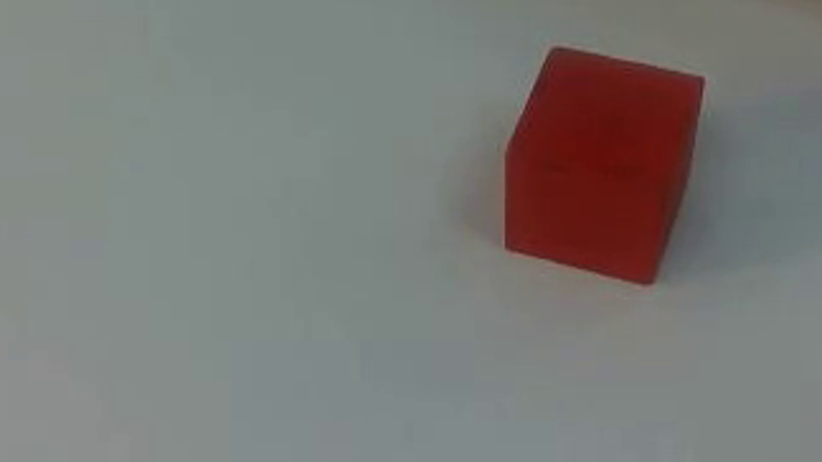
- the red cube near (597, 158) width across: 0.05 m.
